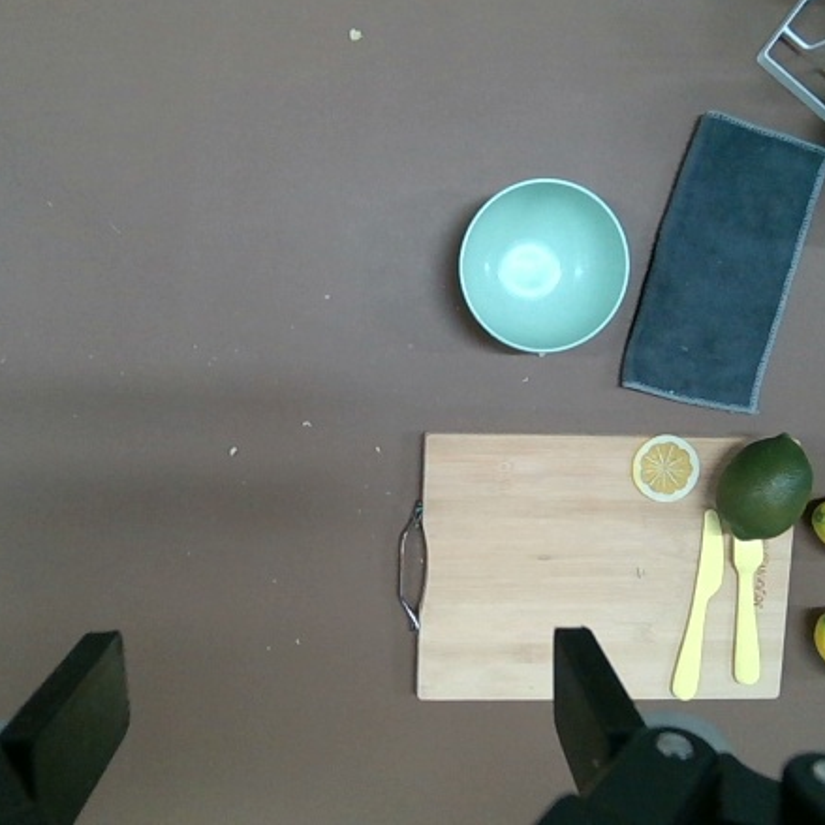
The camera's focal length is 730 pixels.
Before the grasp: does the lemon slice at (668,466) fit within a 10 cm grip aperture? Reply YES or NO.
YES

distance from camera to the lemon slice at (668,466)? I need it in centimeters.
It's 62.2 cm away.

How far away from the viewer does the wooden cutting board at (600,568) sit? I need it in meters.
Around 0.629 m.

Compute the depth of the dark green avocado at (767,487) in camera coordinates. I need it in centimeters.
It's about 56.5 cm away.

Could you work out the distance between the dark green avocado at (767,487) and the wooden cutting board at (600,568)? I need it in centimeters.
15.2 cm or so.

